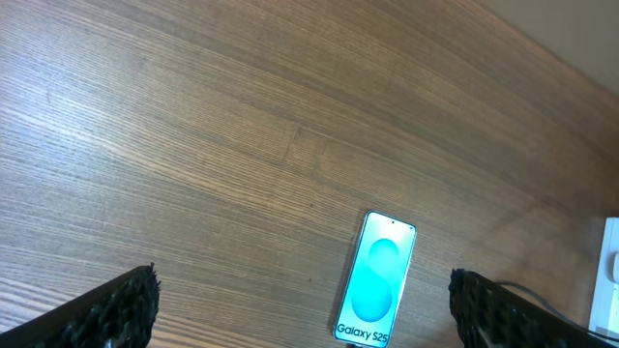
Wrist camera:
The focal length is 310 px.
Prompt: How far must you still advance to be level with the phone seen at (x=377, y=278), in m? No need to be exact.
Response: 0.20 m

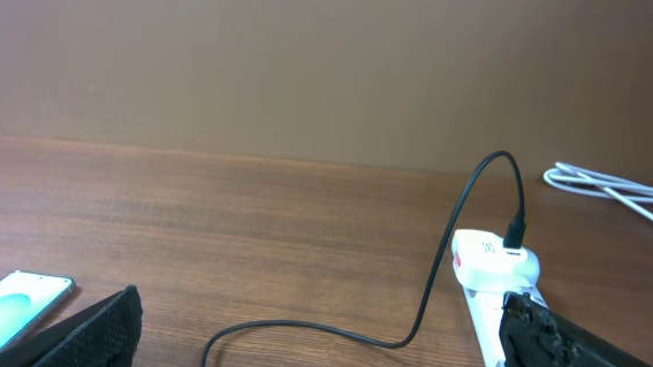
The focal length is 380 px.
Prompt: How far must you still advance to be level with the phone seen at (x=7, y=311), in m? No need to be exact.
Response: 0.16 m

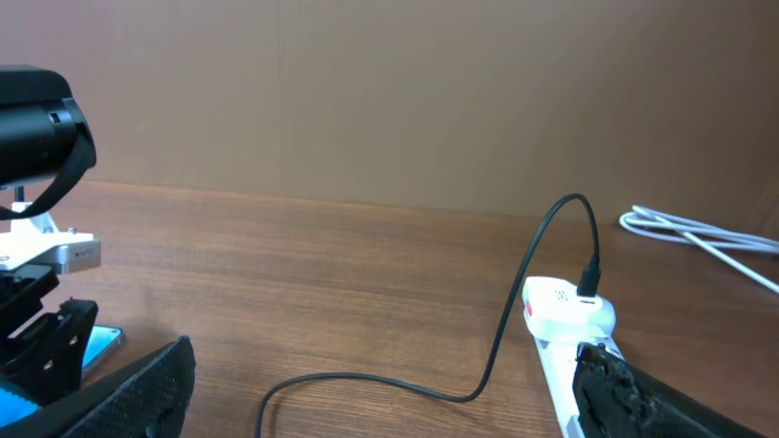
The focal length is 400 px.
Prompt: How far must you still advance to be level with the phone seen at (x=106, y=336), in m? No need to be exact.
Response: 0.19 m

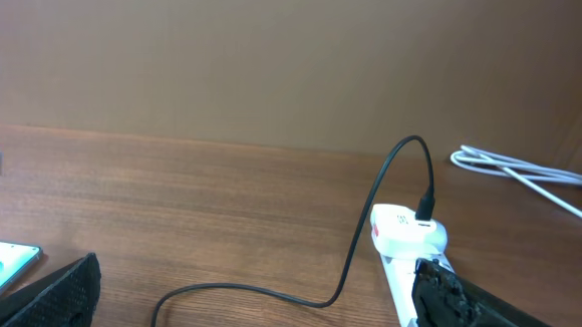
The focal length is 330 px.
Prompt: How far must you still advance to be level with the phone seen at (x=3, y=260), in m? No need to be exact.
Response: 0.18 m

